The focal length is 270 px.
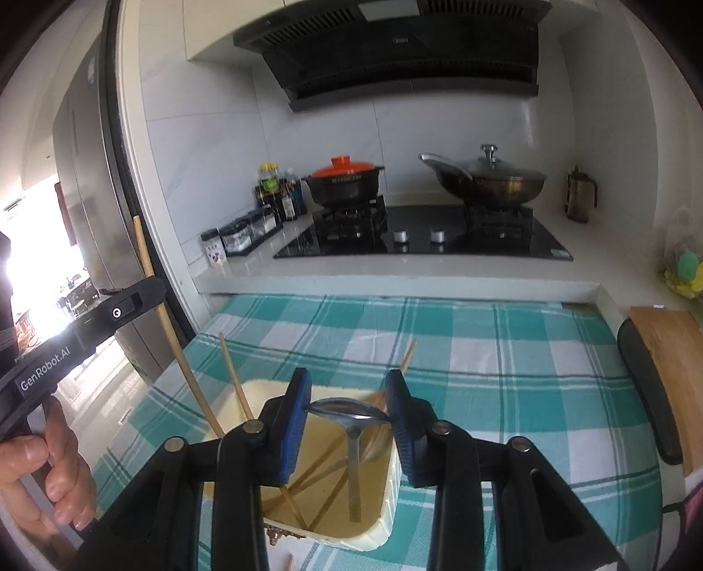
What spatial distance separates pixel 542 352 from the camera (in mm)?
347

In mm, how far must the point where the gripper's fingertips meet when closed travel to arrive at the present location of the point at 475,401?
270

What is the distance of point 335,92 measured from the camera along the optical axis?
2.356ft

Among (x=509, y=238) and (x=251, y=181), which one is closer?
(x=509, y=238)

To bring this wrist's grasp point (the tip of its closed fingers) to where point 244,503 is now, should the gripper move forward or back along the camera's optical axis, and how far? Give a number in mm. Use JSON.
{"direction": "back", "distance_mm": 80}

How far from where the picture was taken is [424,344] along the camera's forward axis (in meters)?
0.426

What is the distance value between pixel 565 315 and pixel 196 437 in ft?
2.224

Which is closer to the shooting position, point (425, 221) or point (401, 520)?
point (401, 520)

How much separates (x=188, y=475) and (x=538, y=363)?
1.447 feet

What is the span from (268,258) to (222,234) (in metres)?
0.181

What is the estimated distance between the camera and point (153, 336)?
0.947m

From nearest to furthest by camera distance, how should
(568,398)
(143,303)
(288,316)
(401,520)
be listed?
(143,303), (401,520), (568,398), (288,316)

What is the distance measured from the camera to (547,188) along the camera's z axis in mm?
734

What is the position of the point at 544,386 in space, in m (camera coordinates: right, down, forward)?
(0.284, 0.119, 0.297)

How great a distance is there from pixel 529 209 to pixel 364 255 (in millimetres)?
462

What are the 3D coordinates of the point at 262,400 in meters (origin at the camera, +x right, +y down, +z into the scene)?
(-0.083, 0.095, 0.244)

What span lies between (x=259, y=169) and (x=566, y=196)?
1.229m

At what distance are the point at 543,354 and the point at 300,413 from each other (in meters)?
0.419

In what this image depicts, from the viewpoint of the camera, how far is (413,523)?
20.3 cm

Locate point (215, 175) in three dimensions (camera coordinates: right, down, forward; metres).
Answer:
(-0.436, -0.430, 0.752)

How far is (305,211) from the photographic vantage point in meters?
1.075

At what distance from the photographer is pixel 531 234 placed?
1.885 ft

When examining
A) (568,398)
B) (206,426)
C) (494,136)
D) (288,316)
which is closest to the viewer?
(568,398)

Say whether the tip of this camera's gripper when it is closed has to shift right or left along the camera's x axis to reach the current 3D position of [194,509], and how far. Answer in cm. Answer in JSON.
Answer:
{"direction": "left", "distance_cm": 4.7}

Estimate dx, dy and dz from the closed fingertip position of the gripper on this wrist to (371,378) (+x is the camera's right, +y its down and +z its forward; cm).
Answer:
(3.6, 7.4, 25.8)

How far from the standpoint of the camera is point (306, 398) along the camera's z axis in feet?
0.349

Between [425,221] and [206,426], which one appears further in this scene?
[425,221]
